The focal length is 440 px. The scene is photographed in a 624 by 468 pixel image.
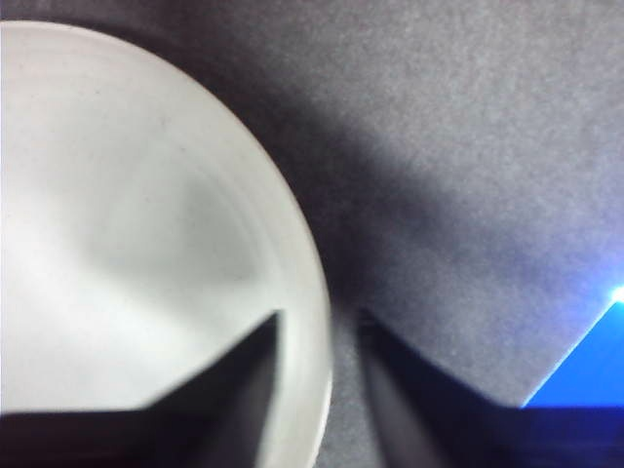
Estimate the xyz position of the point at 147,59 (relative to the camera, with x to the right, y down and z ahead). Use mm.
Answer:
(-55, -56, 144)

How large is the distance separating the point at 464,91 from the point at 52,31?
136 mm

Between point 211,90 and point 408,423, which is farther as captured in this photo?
point 211,90

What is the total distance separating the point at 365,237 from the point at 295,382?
0.175 feet

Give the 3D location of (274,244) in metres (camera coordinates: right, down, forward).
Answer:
(-0.015, 0.003, 0.146)

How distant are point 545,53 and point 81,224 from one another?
0.16 metres

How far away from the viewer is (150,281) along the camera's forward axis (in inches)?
6.10

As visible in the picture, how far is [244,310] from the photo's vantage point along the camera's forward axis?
152 millimetres

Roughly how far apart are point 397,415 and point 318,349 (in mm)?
54

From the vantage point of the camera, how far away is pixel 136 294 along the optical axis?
0.16 m

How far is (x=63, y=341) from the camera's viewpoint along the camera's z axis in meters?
0.16

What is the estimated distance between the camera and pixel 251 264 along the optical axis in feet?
0.49

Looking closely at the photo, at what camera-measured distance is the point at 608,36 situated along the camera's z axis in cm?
13.0

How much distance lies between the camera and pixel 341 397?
0.509 ft

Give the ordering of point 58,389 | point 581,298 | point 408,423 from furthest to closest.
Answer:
1. point 58,389
2. point 581,298
3. point 408,423

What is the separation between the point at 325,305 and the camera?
0.468 feet

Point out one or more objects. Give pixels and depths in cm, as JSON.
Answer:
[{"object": "plate", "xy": [128, 215], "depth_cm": 15.4}]

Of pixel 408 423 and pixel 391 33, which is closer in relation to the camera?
pixel 408 423
